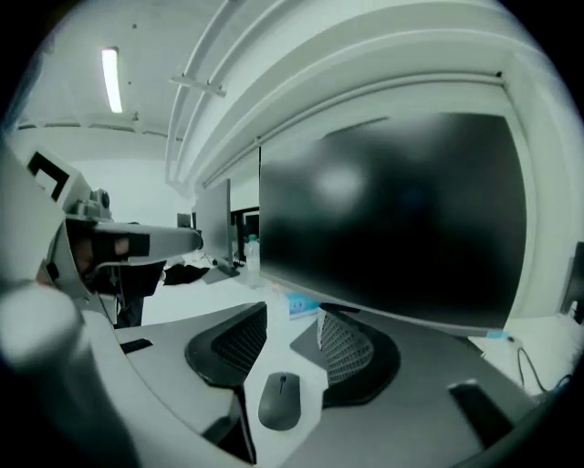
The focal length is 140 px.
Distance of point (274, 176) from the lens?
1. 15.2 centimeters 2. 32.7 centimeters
2. 32.7 centimeters
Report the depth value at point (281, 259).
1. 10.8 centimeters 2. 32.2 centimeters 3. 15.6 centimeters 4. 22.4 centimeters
2. 32.2 centimeters
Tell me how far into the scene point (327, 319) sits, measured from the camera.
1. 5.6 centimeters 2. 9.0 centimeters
2. 9.0 centimeters
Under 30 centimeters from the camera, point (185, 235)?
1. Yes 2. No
1. Yes
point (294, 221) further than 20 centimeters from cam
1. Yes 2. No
1. Yes
